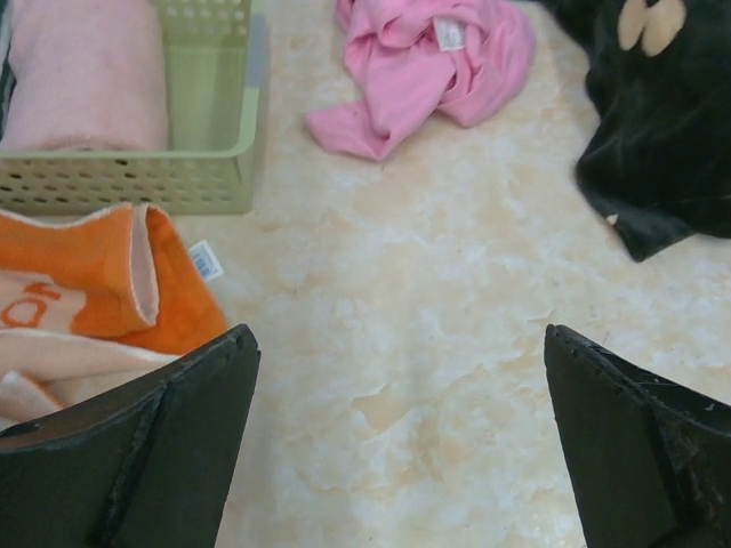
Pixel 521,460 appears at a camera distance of 13.1 in.
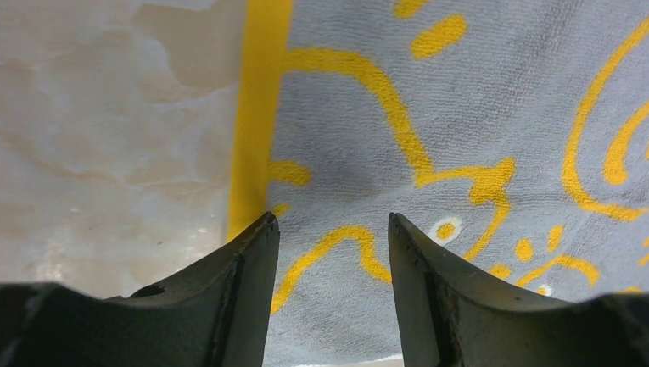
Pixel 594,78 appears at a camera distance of 6.3 in.
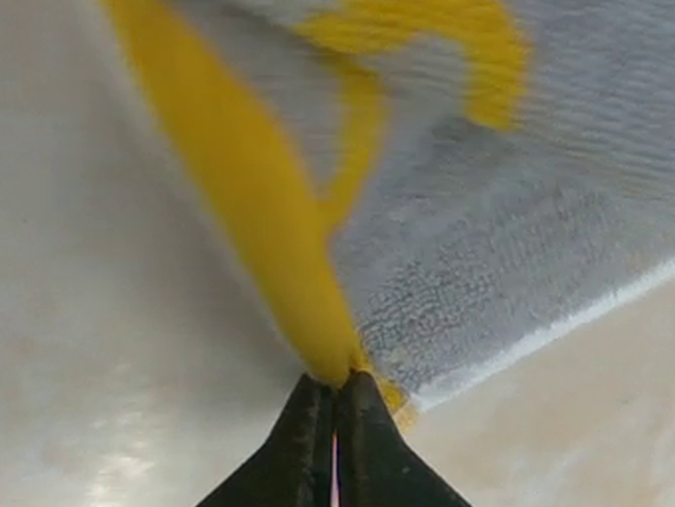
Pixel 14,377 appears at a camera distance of 5.1 in.
